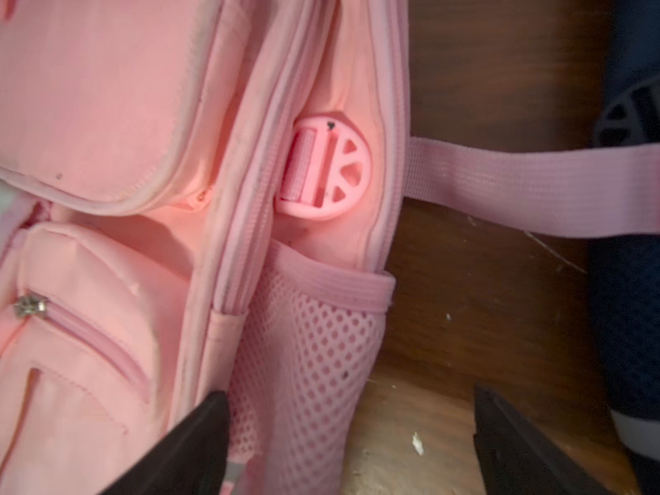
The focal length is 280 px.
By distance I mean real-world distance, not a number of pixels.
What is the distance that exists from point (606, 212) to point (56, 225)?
0.22 metres

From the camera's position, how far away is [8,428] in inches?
5.03

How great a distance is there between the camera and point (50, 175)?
4.47 inches

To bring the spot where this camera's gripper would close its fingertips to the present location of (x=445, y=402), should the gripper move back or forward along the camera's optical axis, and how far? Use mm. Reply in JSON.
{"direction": "forward", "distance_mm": 42}

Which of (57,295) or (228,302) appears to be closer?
(228,302)

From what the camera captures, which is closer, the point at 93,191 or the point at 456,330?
the point at 93,191

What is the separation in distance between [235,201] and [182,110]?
33mm

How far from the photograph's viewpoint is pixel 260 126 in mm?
89

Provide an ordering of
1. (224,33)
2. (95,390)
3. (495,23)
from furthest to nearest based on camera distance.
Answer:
(495,23) → (95,390) → (224,33)

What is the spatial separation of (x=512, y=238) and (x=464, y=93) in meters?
0.07

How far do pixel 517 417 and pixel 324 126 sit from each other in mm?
99

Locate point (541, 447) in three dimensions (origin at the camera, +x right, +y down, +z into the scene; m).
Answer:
(0.048, 0.042, 0.063)

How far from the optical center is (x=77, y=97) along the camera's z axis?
11.2cm

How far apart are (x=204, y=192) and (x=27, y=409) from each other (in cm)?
13.2

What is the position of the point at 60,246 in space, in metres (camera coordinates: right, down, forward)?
(-0.116, 0.000, 0.118)

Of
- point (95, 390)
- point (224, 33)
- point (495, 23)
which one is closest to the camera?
point (224, 33)

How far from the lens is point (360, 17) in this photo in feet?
0.29

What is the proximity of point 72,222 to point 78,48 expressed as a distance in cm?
6.9

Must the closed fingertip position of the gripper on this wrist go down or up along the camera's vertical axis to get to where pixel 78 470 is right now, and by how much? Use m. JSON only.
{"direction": "down", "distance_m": 0.039}

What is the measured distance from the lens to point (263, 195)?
3.63 inches

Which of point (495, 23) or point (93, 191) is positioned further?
point (495, 23)

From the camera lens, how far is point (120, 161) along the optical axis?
0.336ft

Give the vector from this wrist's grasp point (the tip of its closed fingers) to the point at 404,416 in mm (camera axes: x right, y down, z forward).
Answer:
(38, 29, 45)

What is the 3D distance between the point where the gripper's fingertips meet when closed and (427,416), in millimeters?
70

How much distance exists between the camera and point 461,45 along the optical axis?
5.79 inches

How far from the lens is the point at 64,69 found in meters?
0.12

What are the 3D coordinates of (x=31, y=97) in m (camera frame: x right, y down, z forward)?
(-0.132, -0.062, 0.121)
